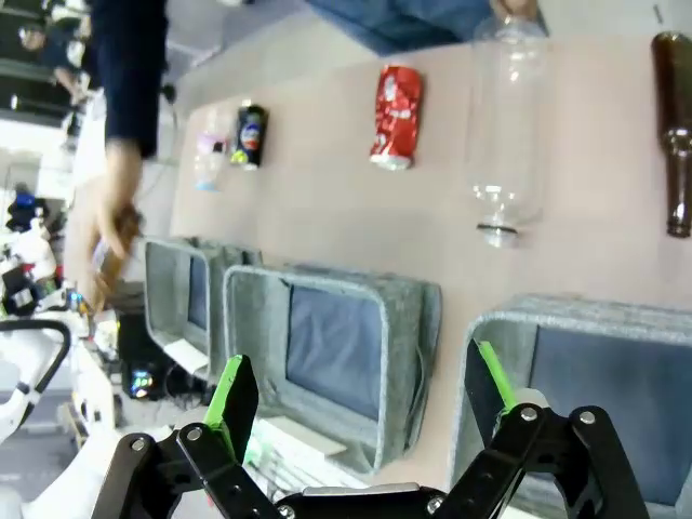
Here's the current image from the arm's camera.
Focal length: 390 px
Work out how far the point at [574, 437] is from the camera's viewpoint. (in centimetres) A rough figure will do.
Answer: The camera is 9 centimetres from the point at [574, 437].
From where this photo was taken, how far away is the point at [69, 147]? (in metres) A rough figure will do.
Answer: Estimated at 4.39 metres.
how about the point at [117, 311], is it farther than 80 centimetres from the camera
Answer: Yes
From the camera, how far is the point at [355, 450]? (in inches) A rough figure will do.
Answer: Around 19 inches.
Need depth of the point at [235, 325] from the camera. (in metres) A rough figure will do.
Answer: I'd estimate 0.57 metres.
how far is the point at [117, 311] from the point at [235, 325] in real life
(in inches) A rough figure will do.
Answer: Around 55 inches, point to point.
